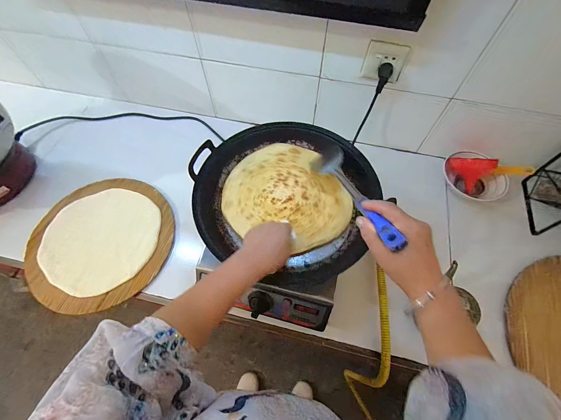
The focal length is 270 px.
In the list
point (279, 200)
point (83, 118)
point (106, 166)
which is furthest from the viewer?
point (106, 166)

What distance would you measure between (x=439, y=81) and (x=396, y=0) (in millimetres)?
245

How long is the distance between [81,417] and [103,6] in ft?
3.058

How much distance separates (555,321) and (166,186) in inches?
55.45

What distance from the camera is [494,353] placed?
570 millimetres

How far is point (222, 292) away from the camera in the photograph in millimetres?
378

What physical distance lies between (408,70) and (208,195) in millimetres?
554

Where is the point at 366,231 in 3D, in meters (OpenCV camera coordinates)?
(0.113, 0.028, 0.353)

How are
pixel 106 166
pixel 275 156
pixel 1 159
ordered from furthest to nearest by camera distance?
pixel 106 166 > pixel 1 159 > pixel 275 156

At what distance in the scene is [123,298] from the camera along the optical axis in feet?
2.088

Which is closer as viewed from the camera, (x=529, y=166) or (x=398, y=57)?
(x=398, y=57)

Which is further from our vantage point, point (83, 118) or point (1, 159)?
point (83, 118)

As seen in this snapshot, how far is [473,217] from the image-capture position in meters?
0.747

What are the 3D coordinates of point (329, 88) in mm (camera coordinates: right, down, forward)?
(134, -332, 738)

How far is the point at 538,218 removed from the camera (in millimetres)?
718

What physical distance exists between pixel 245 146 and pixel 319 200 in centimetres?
21.7

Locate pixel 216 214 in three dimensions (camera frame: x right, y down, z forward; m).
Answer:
(-0.135, 0.010, 0.572)

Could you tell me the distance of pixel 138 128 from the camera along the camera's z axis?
1.119 m

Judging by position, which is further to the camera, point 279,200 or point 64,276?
point 64,276

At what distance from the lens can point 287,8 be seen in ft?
1.869

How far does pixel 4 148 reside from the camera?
2.307 feet

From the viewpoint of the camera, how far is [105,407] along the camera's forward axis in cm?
24.8

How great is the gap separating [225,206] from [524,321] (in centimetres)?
72.3
